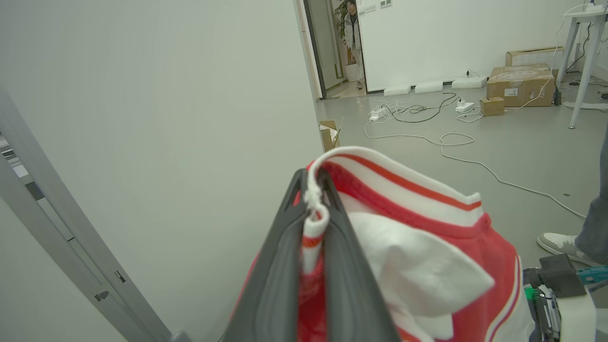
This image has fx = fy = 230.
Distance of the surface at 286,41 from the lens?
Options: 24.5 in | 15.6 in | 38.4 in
38.4 in
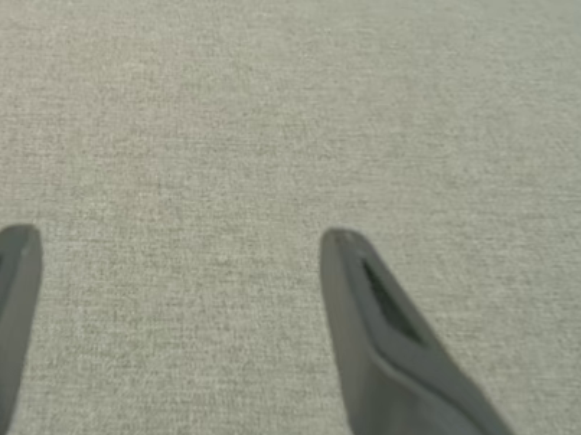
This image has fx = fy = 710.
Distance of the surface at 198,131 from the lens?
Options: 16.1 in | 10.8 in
10.8 in
